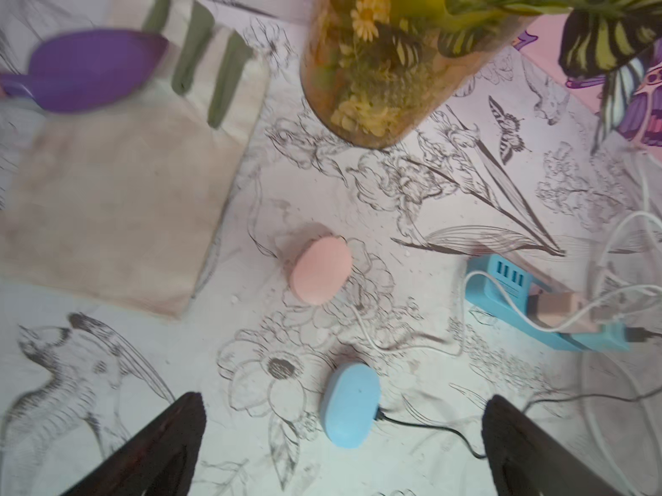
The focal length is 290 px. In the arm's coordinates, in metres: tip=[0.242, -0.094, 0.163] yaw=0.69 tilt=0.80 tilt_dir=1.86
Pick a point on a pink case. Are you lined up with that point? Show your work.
Pink case: pixel (323, 275)
Going straight down, the gripper lands at: (274, 361)
Error right in the picture ≈ 0.032 m
Error up in the picture ≈ 0.064 m
Picture right, in the arm's axes = (cos(yaw), sin(yaw)) = (cos(0.69), sin(0.69)) = (0.771, 0.637)
Picture up, in the arm's axes = (-sin(yaw), cos(yaw)) = (-0.637, 0.771)
Move = error right * picture right + error up * picture up = 0.032 * (0.771, 0.637) + 0.064 * (-0.637, 0.771) = (-0.016, 0.070) m
Goal = tip + move = (0.242, -0.094) + (-0.016, 0.070) = (0.226, -0.024) m
Length of the move = sqrt((-0.016)^2 + 0.070^2) = 0.072 m
Lined up (within 0.02 m)? 0.072 >= 0.02, so no
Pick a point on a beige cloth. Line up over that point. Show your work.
Beige cloth: pixel (118, 198)
Going straight down, the gripper lands at: (274, 361)
Error right in the picture ≈ -0.122 m
Error up in the picture ≈ 0.112 m
Picture right, in the arm's axes = (cos(yaw), sin(yaw)) = (cos(0.69), sin(0.69)) = (0.771, 0.637)
Picture up, in the arm's axes = (-sin(yaw), cos(yaw)) = (-0.637, 0.771)
Move = error right * picture right + error up * picture up = -0.122 * (0.771, 0.637) + 0.112 * (-0.637, 0.771) = (-0.165, 0.009) m
Goal = tip + move = (0.242, -0.094) + (-0.165, 0.009) = (0.077, -0.085) m
Length of the move = sqrt((-0.165)^2 + 0.009^2) = 0.165 m
Already lined up (within 0.02 m)? 0.165 >= 0.02, so no
